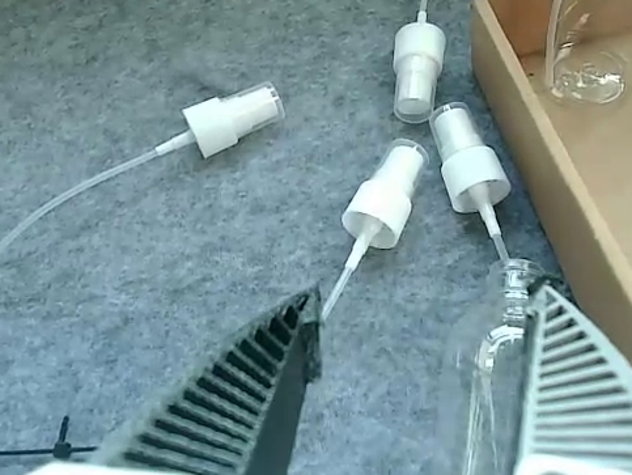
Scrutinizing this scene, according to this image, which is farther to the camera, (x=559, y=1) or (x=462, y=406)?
(x=559, y=1)

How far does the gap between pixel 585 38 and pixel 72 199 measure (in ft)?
0.746

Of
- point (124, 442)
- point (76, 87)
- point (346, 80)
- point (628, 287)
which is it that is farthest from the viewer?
point (76, 87)

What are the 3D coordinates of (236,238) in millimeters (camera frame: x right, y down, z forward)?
(-33, 0, 244)

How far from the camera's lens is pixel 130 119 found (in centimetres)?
28.7

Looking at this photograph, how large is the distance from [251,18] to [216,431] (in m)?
0.261

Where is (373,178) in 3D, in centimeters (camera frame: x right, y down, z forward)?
(2.2, -2.3, 22.8)

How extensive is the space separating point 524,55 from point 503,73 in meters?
0.051

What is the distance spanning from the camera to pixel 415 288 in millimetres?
220

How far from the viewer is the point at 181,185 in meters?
0.262

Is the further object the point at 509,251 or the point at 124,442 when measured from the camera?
the point at 509,251

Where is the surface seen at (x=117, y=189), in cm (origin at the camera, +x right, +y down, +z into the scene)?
(-8.9, -2.2, 26.7)

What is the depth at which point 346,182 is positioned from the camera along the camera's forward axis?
248 mm

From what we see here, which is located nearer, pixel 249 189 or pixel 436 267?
pixel 436 267

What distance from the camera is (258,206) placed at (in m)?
0.250

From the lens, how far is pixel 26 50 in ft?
1.063

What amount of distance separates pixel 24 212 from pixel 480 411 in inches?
8.25

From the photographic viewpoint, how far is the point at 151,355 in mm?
225

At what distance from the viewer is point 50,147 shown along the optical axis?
28.6 centimetres

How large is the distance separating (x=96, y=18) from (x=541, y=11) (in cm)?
23.3

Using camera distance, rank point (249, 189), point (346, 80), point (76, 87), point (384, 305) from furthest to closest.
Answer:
point (76, 87), point (346, 80), point (249, 189), point (384, 305)

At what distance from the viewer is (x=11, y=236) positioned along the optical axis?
26.3cm

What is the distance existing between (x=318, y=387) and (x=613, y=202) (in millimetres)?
131
